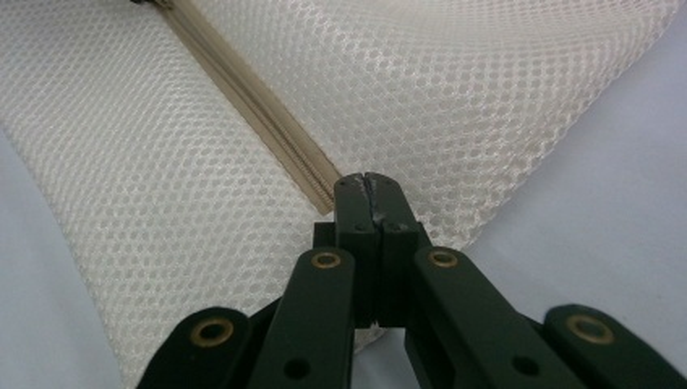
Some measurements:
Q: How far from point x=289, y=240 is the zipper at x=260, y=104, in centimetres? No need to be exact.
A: 6 cm
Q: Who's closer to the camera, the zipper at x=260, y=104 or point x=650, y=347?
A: point x=650, y=347
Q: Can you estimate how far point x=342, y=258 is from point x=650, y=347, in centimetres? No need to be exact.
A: 5 cm
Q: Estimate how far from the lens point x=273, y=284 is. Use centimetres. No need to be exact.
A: 9 cm
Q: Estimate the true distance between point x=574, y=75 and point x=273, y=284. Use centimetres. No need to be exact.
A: 10 cm
